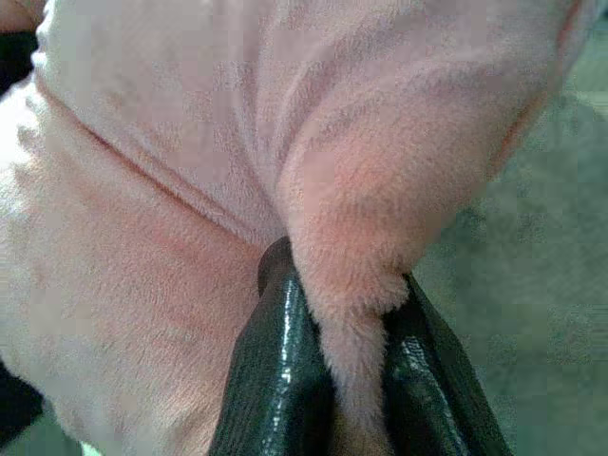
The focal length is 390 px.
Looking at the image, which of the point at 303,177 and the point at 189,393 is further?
the point at 189,393

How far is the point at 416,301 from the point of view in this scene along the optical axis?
2.47 inches

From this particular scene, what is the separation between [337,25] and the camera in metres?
0.080

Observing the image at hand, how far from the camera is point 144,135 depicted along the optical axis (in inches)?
4.64

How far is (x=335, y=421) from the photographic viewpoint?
6.1cm

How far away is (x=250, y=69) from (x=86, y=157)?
0.067 m

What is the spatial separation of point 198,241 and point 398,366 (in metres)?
0.071

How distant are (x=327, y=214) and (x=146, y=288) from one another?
0.066 meters

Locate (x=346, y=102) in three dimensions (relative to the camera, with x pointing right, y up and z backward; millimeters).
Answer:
(7, 23, -73)

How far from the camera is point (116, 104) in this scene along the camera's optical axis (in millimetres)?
121

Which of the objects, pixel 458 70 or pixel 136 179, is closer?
pixel 458 70

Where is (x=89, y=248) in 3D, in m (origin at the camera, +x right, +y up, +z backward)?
(-0.064, -0.006, -0.113)

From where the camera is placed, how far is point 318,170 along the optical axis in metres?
0.069

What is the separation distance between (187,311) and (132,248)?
27 mm

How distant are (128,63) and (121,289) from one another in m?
0.068

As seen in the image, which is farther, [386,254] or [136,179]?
[136,179]

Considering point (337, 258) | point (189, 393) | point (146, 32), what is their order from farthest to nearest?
point (146, 32), point (189, 393), point (337, 258)

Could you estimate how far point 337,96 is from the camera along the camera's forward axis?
2.94 inches

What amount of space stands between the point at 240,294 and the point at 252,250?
0.041ft

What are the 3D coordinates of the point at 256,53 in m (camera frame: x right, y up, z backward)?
(-0.013, 0.044, -0.097)

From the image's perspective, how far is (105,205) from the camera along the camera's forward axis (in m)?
0.119

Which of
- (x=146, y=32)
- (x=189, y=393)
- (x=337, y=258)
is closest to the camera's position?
(x=337, y=258)

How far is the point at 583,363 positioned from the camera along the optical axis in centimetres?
33.3
